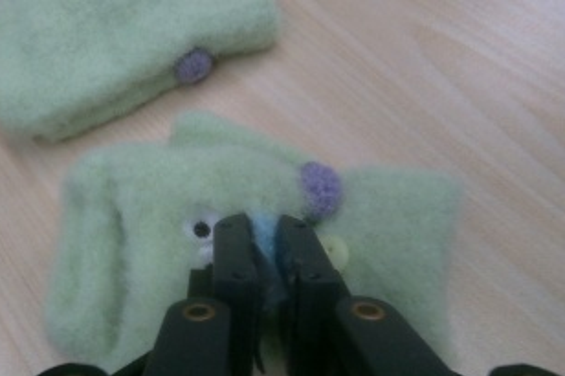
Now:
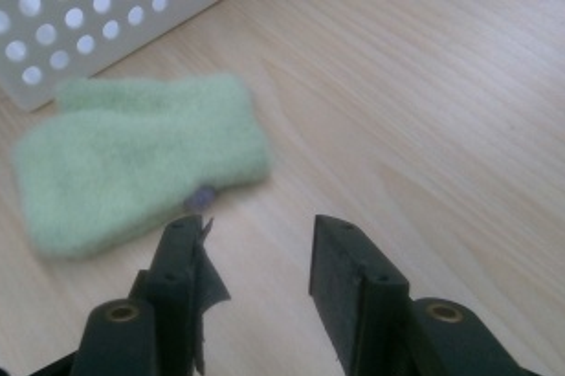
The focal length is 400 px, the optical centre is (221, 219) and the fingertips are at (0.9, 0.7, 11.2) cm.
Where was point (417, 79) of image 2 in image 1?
out of view
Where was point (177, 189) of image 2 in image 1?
[164, 46]
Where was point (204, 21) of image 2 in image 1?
out of view
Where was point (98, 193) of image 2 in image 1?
[70, 56]
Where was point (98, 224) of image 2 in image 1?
[70, 90]
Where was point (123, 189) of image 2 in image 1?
[101, 51]
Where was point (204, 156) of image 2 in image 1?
[197, 10]
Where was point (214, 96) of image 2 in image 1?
out of view
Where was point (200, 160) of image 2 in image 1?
[192, 14]
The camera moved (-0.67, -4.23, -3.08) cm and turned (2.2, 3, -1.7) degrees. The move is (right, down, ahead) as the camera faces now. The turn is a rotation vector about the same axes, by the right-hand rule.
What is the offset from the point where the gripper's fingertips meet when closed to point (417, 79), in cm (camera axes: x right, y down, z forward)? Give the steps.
Match in image 1: out of view, so can't triangulate
Depth ≈ 21.1 cm
Right of the camera = (x - centre x) * depth / focal length = (417 - 221) * 21.1 / 400 = 10.3 cm
Down from the camera = (y - centre y) * depth / focal length = (79 - 219) * 21.1 / 400 = -7.4 cm
From the fingertips = (right, down, depth) - fingertips = (10.3, -7.4, 21.1) - (0.9, 0.7, 11.2) = (9.4, -8.1, 9.9) cm
Would the fingertips close on that exact spot? no
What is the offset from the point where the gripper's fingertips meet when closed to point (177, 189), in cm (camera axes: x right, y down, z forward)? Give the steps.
Match in image 1: (164, 46)
Lens distortion: small
With the camera's turn undone = (164, 46) rotated by (-2.2, -3, 1.7) degrees = (148, 61)
Parallax in y = 61 - 189 = -128 px
Pixels from centre = 61 - 219 = -158 px
Depth = (focal length * move down - pixels from centre * move ahead) / parallax = (400 * (-4.23) - (-158) * (-3.08)) / (-128) = (-1692 - 486.64) / (-128) = -2178.64 / (-128) = 17.0 cm
Right of the camera = (x - centre x) * depth / focal length = (177 - 221) * 17.0 / 400 = -1.9 cm
Down from the camera = (y - centre y) * depth / focal length = (189 - 219) * 17.0 / 400 = -1.3 cm
From the fingertips = (right, down, depth) - fingertips = (-1.9, -1.3, 17.0) - (0.9, 0.7, 11.2) = (-2.8, -2.0, 5.8) cm
Would the fingertips close on that exact spot? no
